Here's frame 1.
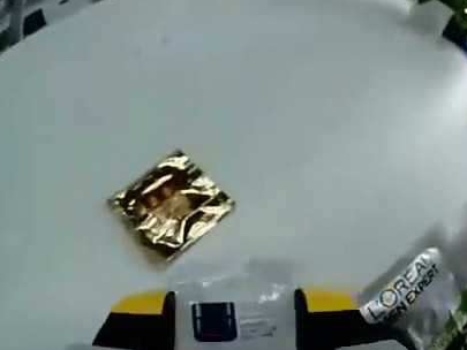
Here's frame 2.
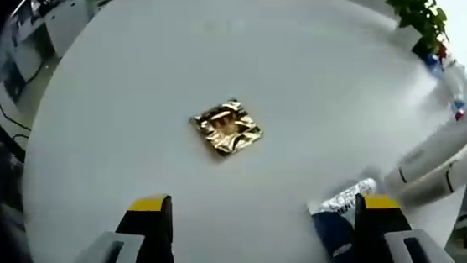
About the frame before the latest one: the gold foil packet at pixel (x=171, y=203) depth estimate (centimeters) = 15.3
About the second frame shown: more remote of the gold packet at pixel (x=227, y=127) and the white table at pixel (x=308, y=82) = white table
